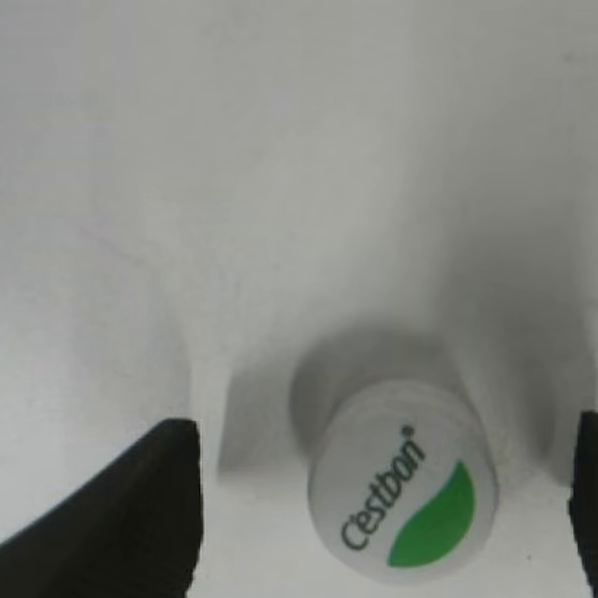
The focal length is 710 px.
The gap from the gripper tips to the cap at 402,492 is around 15 millimetres.
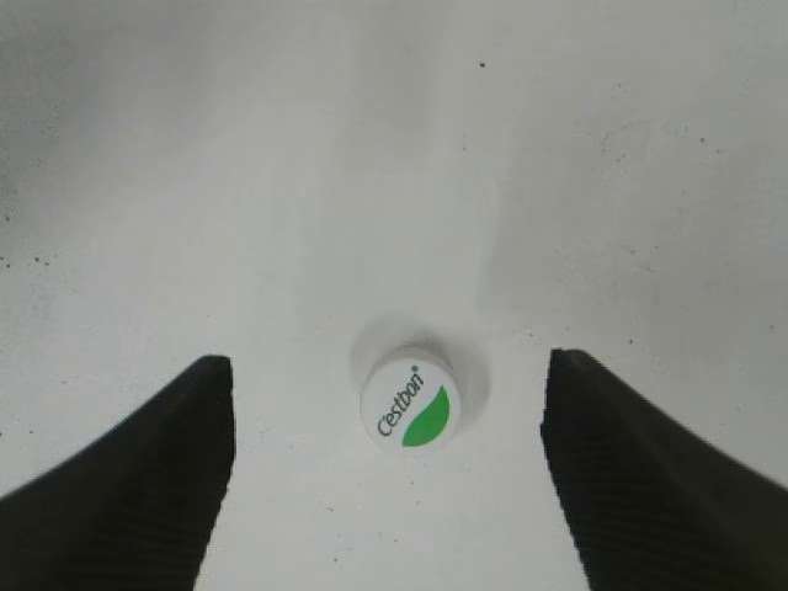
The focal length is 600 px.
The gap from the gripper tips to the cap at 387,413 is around 57 millimetres.
